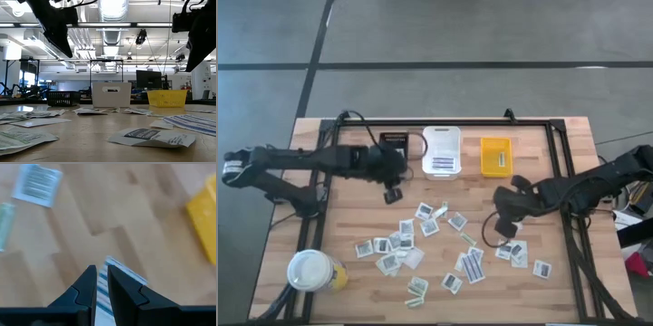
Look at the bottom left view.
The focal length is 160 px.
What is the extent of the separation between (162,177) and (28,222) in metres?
0.19

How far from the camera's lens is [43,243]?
196 mm

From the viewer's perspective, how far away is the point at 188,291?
0.22 meters

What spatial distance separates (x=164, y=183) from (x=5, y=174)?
0.697 feet

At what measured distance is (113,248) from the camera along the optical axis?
0.21 m

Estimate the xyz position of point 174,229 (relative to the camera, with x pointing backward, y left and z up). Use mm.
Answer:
(-228, -88, 21)

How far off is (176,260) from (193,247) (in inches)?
1.19

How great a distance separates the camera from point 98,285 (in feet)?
0.66

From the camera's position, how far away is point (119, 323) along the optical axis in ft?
0.27

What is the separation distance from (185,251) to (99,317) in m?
0.14

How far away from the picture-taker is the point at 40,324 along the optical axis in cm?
3.4

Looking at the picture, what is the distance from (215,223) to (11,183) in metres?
0.25

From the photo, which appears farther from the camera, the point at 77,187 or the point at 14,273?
the point at 77,187

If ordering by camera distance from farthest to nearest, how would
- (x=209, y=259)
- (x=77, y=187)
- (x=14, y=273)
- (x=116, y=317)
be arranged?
1. (x=209, y=259)
2. (x=77, y=187)
3. (x=14, y=273)
4. (x=116, y=317)

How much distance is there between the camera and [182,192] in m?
0.24

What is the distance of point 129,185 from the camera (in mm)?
224

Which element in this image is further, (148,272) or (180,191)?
(180,191)

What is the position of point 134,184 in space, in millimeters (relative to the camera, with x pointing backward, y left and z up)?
(-226, -35, 82)

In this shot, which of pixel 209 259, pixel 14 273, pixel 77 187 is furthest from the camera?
pixel 209 259

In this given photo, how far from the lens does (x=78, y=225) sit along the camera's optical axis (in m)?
0.21

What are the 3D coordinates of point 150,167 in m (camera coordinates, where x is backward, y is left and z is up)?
(-0.232, -0.058, 0.108)

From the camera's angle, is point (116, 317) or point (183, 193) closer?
point (116, 317)

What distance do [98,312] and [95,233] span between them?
99mm
